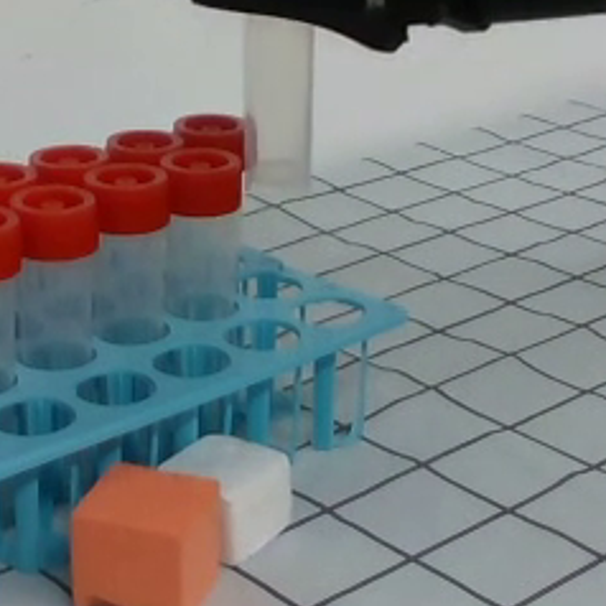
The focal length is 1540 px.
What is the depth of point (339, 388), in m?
0.591
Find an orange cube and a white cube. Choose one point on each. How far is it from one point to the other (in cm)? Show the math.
Orange cube: pixel (148, 533), depth: about 46.7 cm
White cube: pixel (255, 474), depth: about 51.0 cm
Difference in the image plane: about 3.6 cm
Depth difference = 51.0 - 46.7 = 4.3 cm
Straight-line distance = sqrt(difference in the image plane^2 + depth difference^2) = sqrt(3.6^2 + 4.3^2) = 5.6 cm
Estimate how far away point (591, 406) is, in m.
0.625
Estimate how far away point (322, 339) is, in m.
0.540
